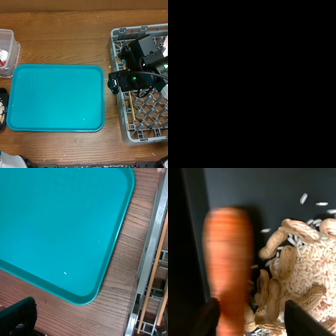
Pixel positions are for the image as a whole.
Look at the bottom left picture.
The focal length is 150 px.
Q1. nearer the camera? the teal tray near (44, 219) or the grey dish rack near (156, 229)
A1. grey dish rack

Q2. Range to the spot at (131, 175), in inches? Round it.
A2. 10

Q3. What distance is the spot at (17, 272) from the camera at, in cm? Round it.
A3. 39

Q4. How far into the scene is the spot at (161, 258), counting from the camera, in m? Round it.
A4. 0.25

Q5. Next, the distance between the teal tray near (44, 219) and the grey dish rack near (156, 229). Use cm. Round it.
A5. 25

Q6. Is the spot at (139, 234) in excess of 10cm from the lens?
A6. yes

